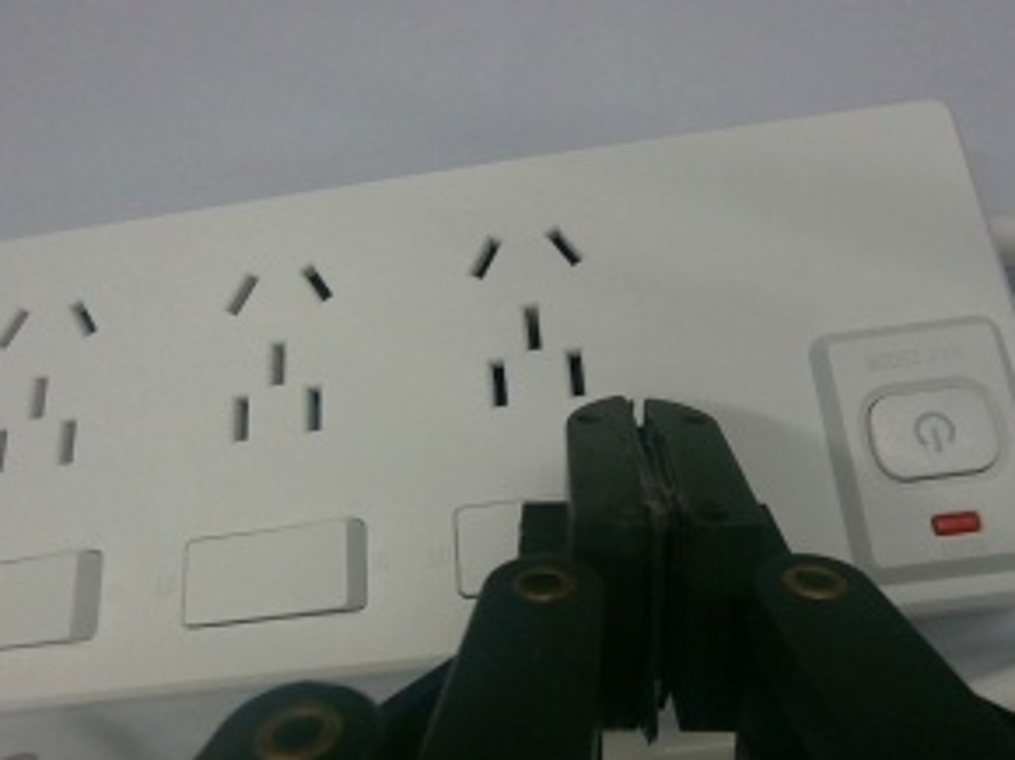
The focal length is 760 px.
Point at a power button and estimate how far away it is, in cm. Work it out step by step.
Pixel: (932, 429)
Endpoints: (874, 443), (991, 423)
Size in the image = sqrt((991 - 874)^2 + (443 - 423)^2) = 119 px
Physical size: about 1.7 cm
Depth = focal length * physical size / size in the image = 760 * 1.7 / 119 = 10.9 cm
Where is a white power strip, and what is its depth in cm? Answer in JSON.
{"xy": [197, 446], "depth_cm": 12.6}
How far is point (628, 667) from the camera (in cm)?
7.7
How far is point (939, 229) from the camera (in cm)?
12.3
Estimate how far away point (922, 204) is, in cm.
12.5
